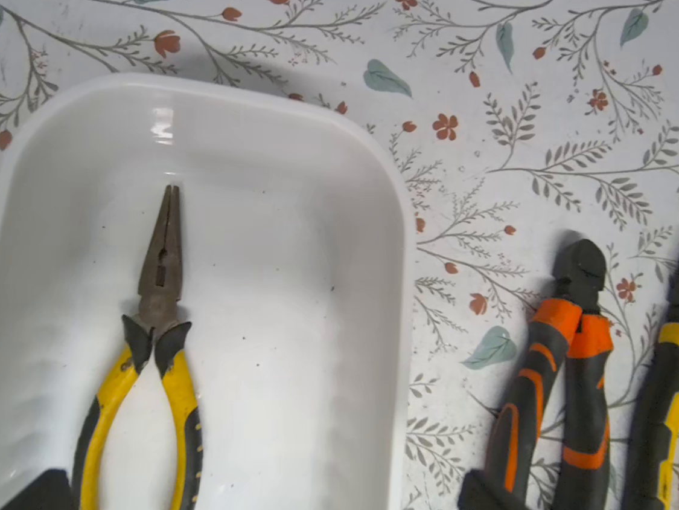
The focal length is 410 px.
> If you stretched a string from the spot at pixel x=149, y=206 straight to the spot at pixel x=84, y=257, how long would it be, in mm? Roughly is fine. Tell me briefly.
Looks like 42 mm.
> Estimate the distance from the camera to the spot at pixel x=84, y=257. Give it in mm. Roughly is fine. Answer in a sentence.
It's about 193 mm away.
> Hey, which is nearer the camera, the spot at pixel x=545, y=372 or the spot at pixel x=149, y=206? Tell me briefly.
Closer: the spot at pixel x=149, y=206
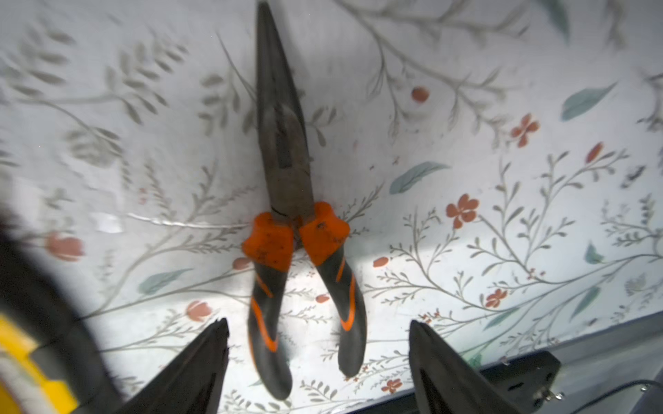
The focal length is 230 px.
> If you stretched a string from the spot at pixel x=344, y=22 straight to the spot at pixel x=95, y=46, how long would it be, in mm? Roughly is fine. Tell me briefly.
Looks like 82 mm.
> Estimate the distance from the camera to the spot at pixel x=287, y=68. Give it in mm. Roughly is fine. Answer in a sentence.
It's about 79 mm away.
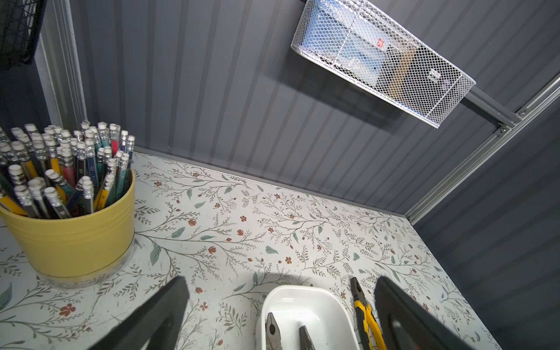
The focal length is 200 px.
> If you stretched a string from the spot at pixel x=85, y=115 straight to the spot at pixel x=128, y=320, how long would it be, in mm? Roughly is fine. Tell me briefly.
Looks like 621 mm.
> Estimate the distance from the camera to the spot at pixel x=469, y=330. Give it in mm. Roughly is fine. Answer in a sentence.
It's about 520 mm away.
